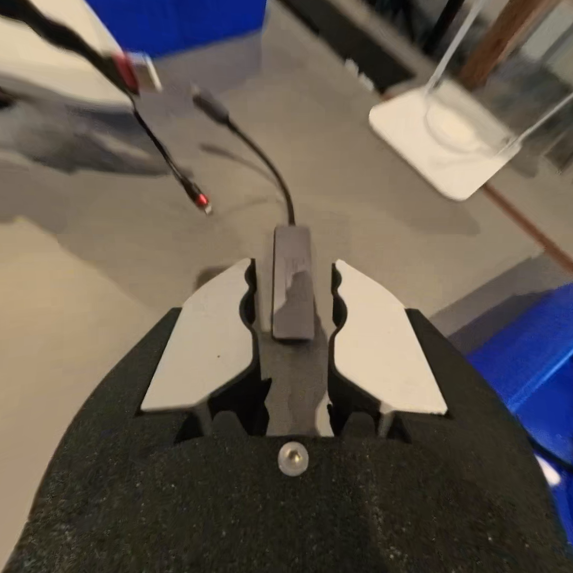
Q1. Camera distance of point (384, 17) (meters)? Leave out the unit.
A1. 1.974

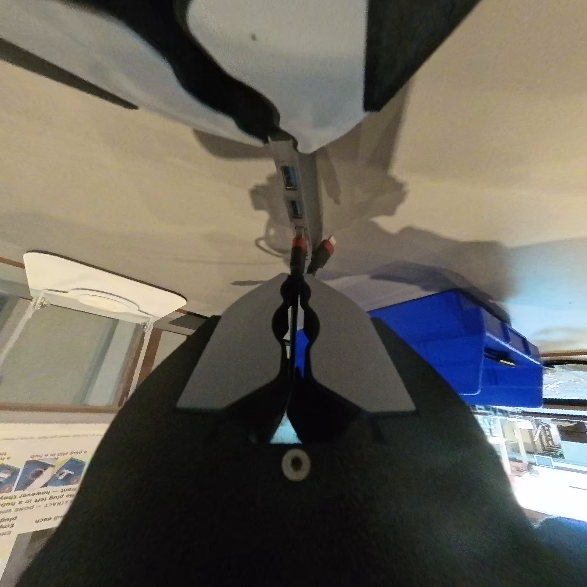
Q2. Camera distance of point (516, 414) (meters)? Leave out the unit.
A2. 3.310

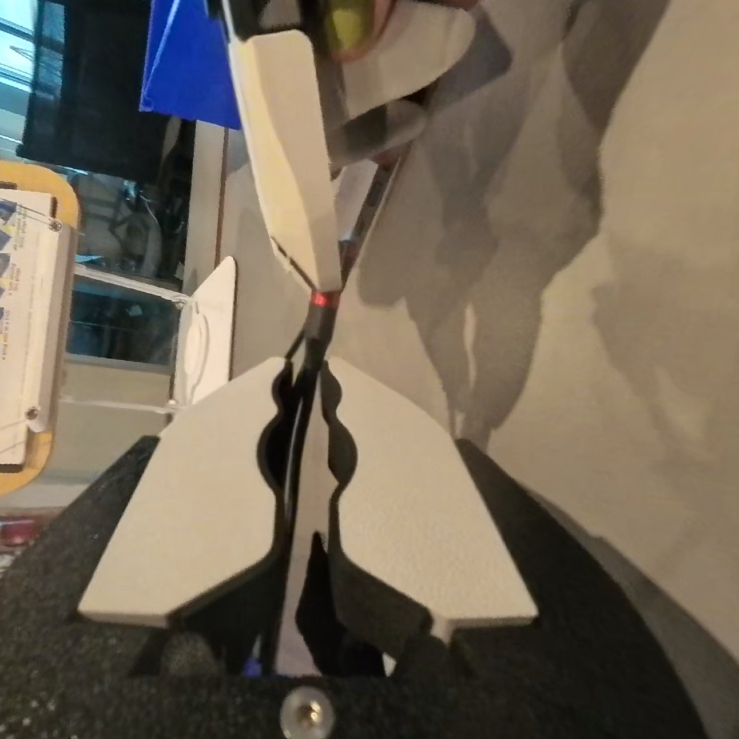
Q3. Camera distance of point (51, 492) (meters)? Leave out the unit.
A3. 3.049

